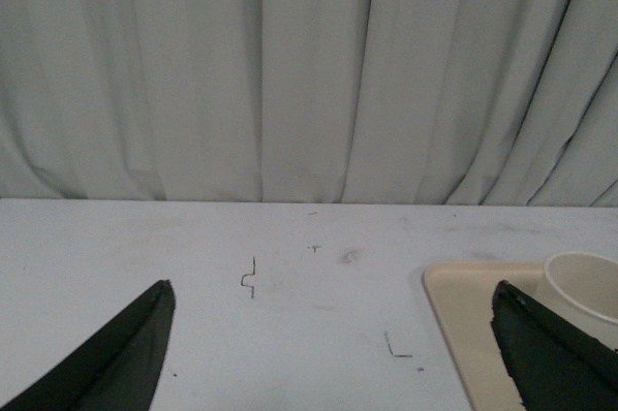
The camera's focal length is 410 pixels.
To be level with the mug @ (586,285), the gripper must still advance 23 cm.
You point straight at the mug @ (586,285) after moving 29 cm to the right and 21 cm down.
